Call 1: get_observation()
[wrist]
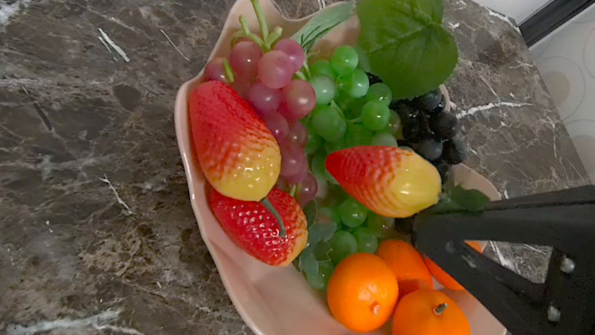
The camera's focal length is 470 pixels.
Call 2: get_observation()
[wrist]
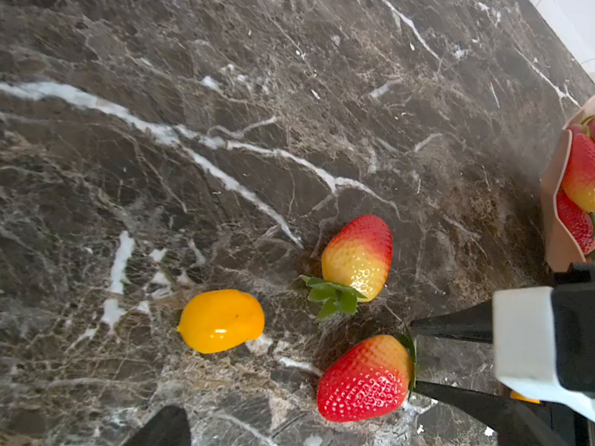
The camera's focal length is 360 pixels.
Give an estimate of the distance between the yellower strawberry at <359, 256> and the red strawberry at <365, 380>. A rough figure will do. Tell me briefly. 61 mm or so.
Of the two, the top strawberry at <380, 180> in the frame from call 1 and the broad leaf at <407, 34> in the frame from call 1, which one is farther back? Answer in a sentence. The broad leaf, it's more distant.
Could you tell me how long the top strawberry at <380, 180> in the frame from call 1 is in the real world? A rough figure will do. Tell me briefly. Looks like 50 mm.
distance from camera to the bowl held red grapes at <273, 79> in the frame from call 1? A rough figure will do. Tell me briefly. Somewhere near 232 mm.
